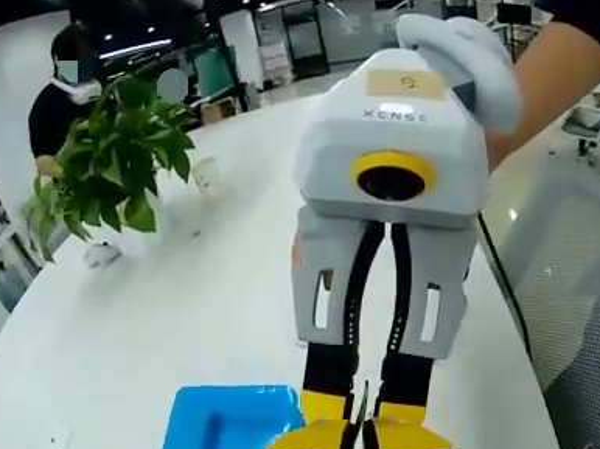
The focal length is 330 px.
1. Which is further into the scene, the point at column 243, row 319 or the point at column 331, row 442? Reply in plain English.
It's the point at column 243, row 319.
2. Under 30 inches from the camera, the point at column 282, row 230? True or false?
true
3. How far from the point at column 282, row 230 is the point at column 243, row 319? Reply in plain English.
Just about 7.7 inches.
